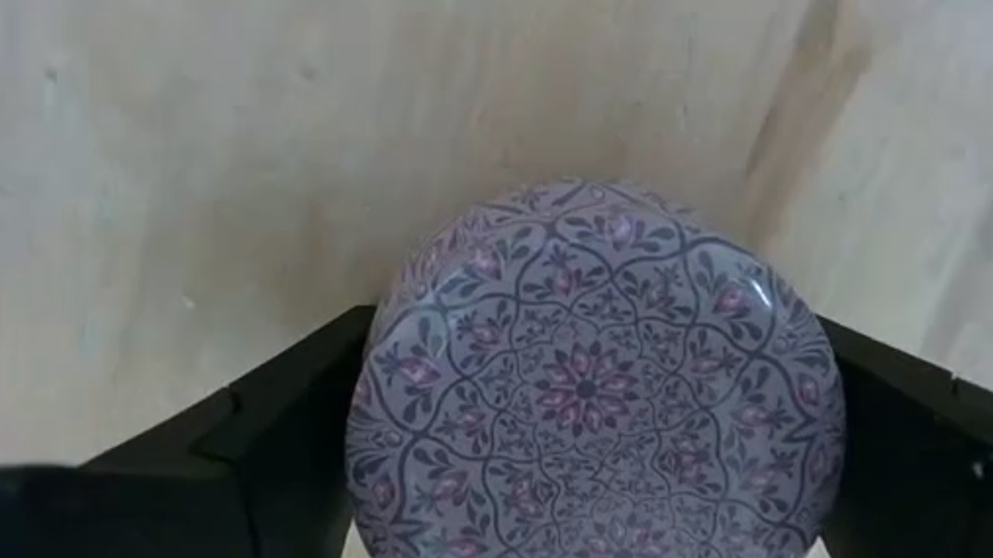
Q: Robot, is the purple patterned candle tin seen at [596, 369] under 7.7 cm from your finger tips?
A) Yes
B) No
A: A
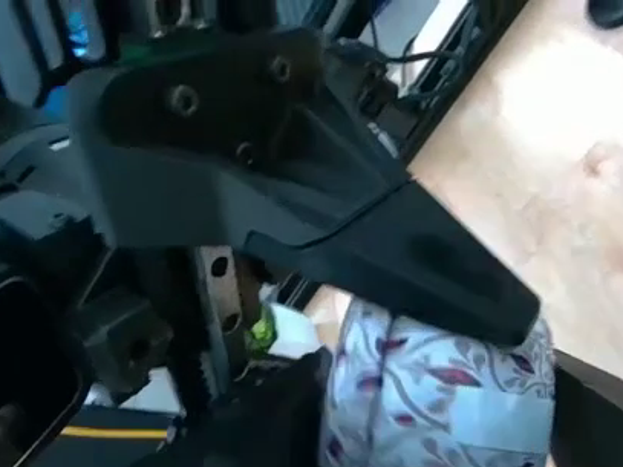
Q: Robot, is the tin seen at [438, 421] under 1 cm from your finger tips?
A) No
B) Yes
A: A
